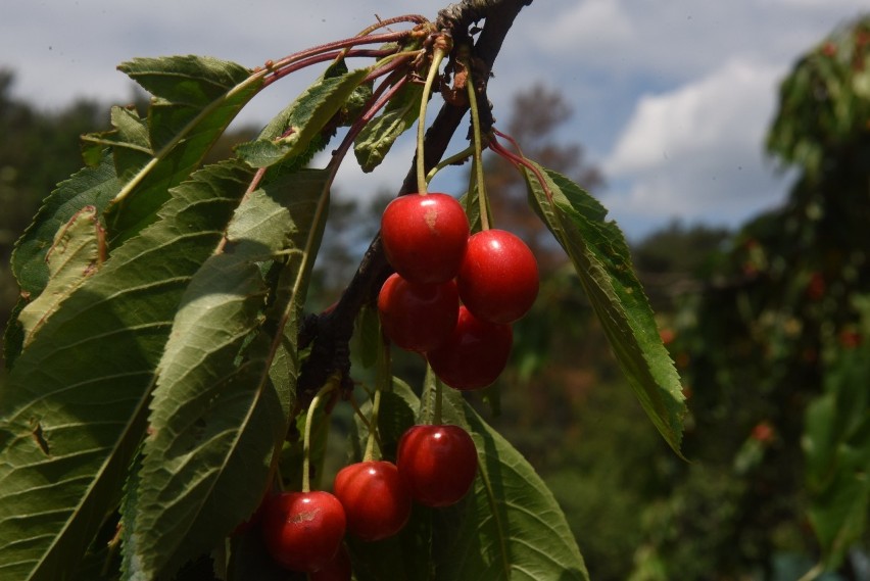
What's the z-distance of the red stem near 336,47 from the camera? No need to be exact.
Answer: 32 centimeters.
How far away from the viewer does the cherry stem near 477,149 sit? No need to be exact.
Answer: 30 centimeters.
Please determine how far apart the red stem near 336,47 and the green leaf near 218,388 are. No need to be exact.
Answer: 10 centimeters.
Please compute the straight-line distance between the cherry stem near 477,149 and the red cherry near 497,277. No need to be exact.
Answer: 3 centimeters.
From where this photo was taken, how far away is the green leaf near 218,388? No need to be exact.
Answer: 27 centimeters.
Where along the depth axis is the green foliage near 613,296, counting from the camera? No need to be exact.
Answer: 28 centimeters.
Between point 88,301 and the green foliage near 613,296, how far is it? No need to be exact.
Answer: 11 centimeters.
